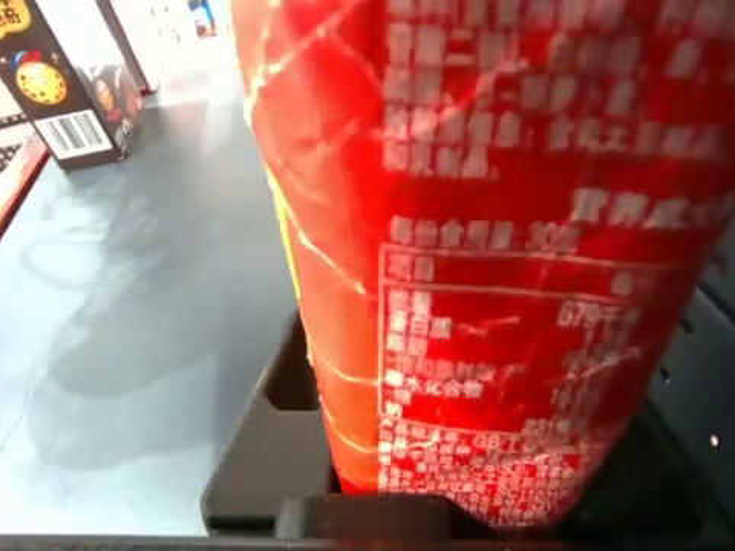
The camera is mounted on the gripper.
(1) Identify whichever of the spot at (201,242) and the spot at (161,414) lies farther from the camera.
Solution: the spot at (201,242)
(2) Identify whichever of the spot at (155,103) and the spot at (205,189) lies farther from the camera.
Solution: the spot at (155,103)
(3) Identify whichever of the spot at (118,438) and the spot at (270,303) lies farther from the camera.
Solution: the spot at (270,303)
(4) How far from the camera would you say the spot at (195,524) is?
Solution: 17.9 cm
